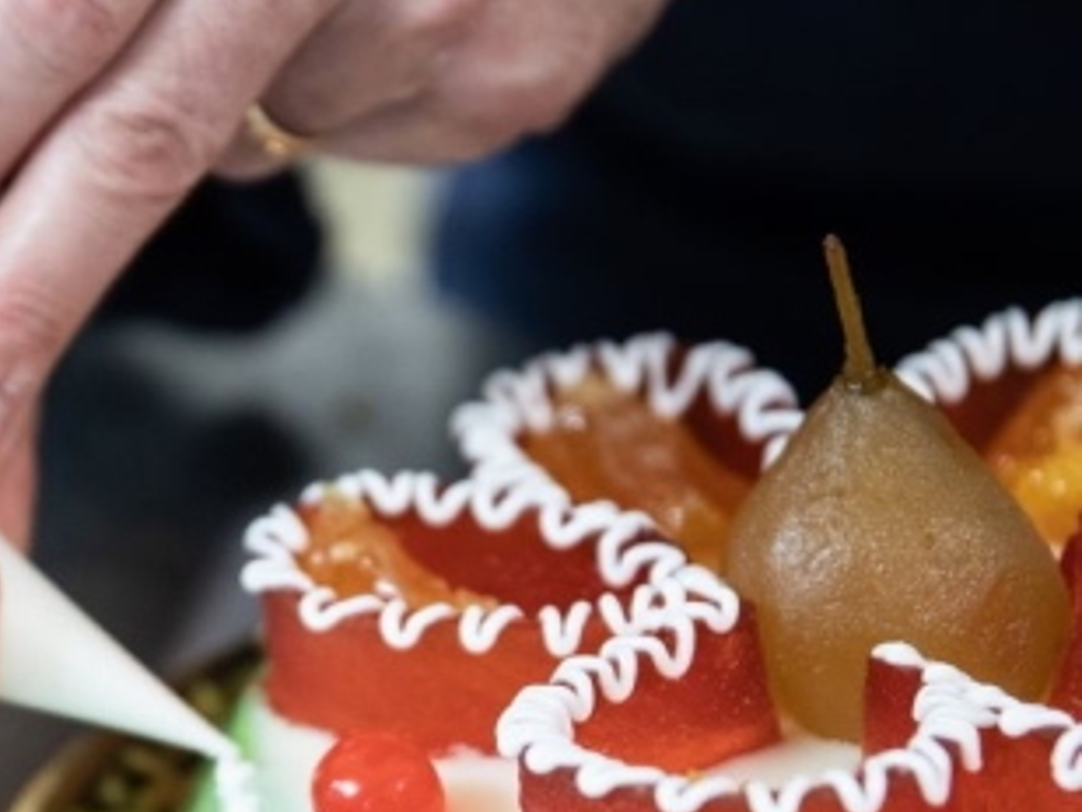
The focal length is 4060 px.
More than 2 centimetres wide: is that true of the candied pear? Yes
Tell me how far it is between the piping bag at (68, 652) and the orange candied fruit at (639, 463). Approx. 10.0 centimetres
Let me know the length of the candied pear. Approx. 7.2 centimetres
